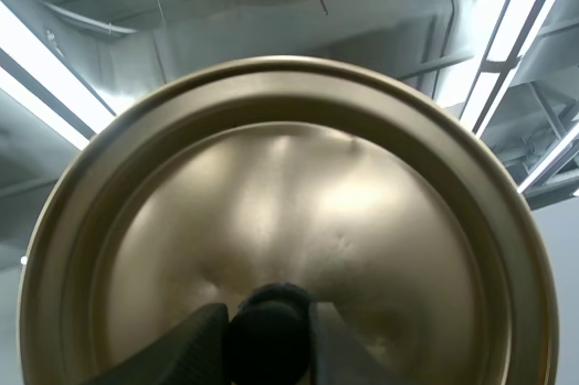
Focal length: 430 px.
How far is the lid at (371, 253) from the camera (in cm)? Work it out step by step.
Real size ≈ 16.8 cm
Opposite edges: (43, 212), (550, 276)
Size in pixels = √((550 − 43)² + (276 − 212)²) = 511 px
Depth = focal length × real size ÷ size in pixels = 430 × 16.8 ÷ 511 = 14.1 cm
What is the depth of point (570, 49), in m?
2.213
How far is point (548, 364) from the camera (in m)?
0.136
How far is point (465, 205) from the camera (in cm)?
14.6
